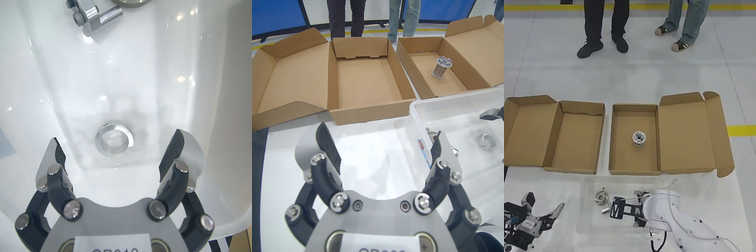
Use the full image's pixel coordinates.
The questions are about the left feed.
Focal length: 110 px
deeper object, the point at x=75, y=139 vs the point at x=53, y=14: The point at x=75, y=139
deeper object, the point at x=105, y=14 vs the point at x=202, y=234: The point at x=105, y=14
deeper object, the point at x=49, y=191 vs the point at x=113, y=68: The point at x=113, y=68
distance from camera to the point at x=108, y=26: 0.109 metres
